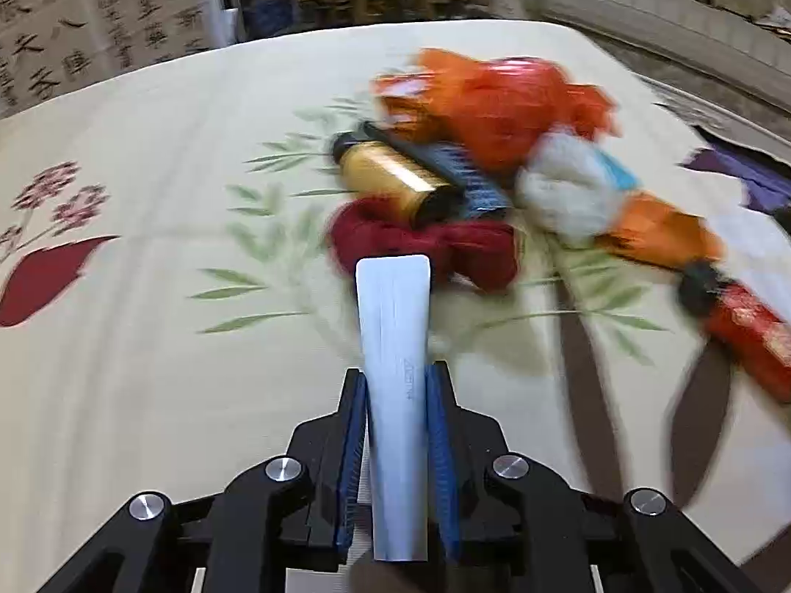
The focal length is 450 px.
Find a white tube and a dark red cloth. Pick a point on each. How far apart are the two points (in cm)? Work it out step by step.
White tube: pixel (390, 285), depth ~ 13.8 cm
Dark red cloth: pixel (366, 230), depth ~ 15.7 cm
Offset across the image ~ 2.1 cm
Depth offset = 15.7 - 13.8 = 1.9 cm
Distance = sqrt(offset across the image**2 + depth offset**2) = sqrt(2.1**2 + 1.9**2) = 2.8 cm
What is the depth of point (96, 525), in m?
0.107
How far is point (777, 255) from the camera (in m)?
0.171
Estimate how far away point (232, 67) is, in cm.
34.0
